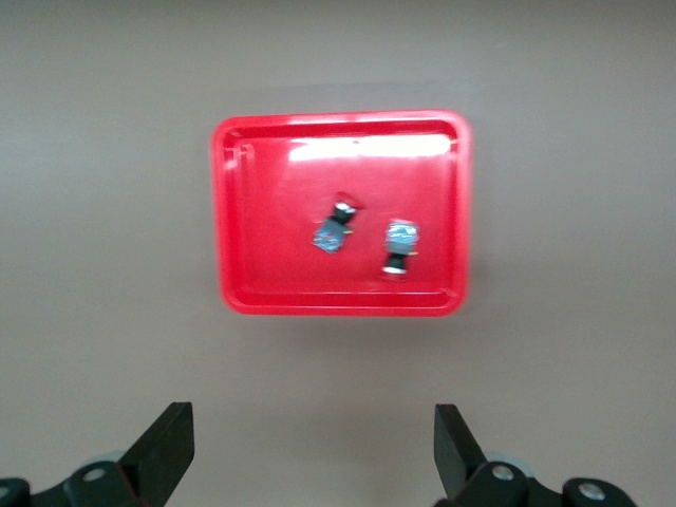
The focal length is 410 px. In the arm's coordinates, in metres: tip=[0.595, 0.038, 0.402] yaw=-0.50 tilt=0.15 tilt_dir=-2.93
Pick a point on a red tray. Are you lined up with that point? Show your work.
Red tray: pixel (282, 168)
Spot straight below the gripper: (367, 247)
Offset right in the picture ≈ -0.115 m
Offset up in the picture ≈ 0.110 m
Picture right, in the arm's axes = (cos(yaw), sin(yaw)) = (cos(-0.50), sin(-0.50)) = (0.878, -0.479)
Picture up, in the arm's axes = (-sin(yaw), cos(yaw)) = (0.479, 0.878)
Move = offset right · picture right + offset up · picture up = -0.115 · (0.878, -0.479) + 0.110 · (0.479, 0.878) = (-0.048, 0.152) m
New position = tip + move = (0.595, 0.038) + (-0.048, 0.152) = (0.547, 0.190) m
Distance to move = √((-0.048)² + 0.152²) = 0.159 m
Lined up (within 0.02 m)? 0.159 ≥ 0.02, so no
